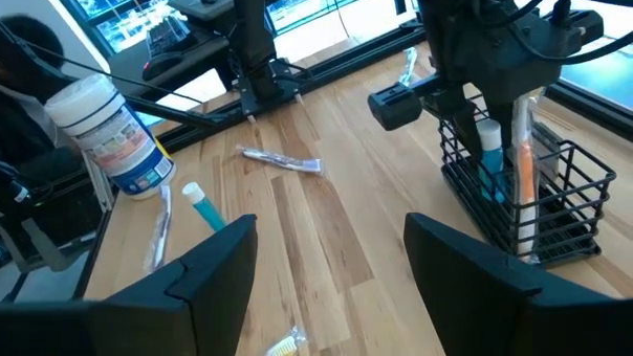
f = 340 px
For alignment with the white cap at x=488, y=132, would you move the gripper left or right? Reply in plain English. Right, judging by the image.
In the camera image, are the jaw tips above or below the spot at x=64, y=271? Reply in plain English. In the camera image, the jaw tips are above the spot at x=64, y=271.
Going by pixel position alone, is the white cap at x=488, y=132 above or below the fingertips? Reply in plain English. In the image, the white cap at x=488, y=132 is above the fingertips.
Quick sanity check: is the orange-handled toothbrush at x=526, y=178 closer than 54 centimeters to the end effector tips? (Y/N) Y
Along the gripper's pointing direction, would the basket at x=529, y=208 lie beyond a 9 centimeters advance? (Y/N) Y
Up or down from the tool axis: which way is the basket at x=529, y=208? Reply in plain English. To aim directly at the basket at x=529, y=208, the end effector must shift, in its own frame, down.
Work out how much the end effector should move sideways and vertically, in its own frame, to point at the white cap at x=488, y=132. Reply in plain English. Aligning the claw with the white cap at x=488, y=132 in the tool frame takes 15.4 centimeters right and 2.2 centimeters down.
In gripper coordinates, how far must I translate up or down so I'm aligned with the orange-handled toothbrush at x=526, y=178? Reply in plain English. The up/down offset of the orange-handled toothbrush at x=526, y=178 from the tool axis, in the gripper frame, is 4.3 centimeters down.
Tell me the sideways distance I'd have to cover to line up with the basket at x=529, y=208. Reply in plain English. 16.4 centimeters right to line up with the basket at x=529, y=208.
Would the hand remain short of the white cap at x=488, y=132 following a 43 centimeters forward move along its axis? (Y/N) N
